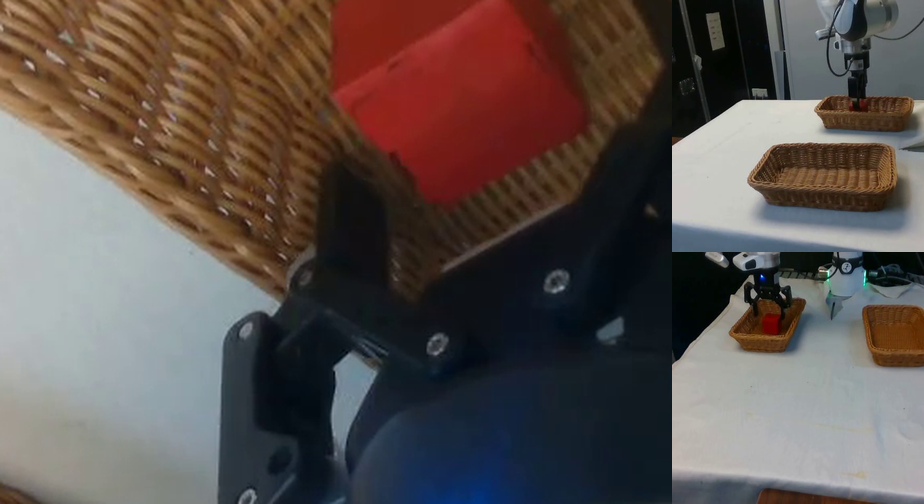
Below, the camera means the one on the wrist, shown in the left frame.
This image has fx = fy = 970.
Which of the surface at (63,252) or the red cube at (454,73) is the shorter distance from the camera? The red cube at (454,73)
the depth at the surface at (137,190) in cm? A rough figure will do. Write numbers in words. Twenty-five centimetres
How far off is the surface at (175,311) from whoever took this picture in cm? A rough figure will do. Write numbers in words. Thirty-eight centimetres
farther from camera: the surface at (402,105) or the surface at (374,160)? The surface at (374,160)
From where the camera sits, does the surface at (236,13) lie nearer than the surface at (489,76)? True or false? False
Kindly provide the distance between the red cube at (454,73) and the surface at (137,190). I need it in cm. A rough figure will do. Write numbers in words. Nine centimetres
